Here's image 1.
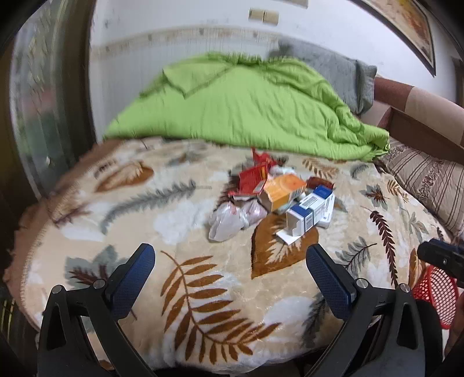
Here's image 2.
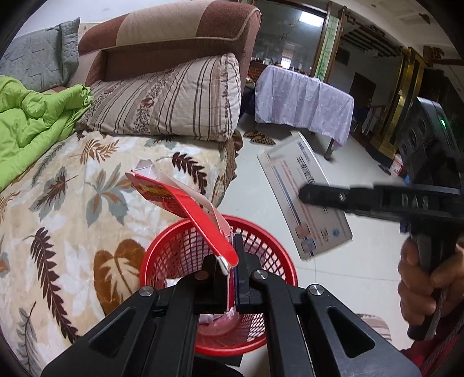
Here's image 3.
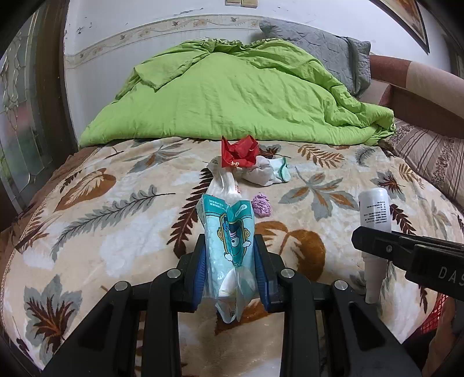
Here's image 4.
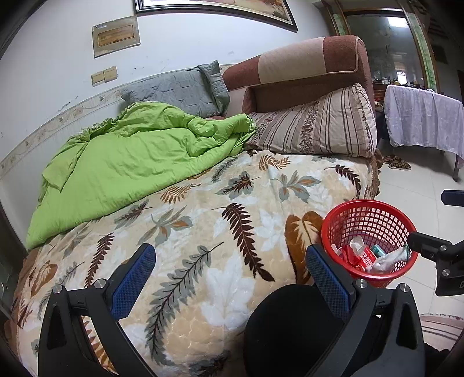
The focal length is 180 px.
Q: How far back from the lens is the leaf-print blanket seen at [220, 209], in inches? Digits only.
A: 17.7
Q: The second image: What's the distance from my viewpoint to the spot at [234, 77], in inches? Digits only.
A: 17.9
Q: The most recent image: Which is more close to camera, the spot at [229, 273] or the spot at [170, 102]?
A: spot at [229, 273]
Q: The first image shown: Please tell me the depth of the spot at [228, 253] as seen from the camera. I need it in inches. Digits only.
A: 9.9
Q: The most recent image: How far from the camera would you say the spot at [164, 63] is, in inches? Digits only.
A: 35.6
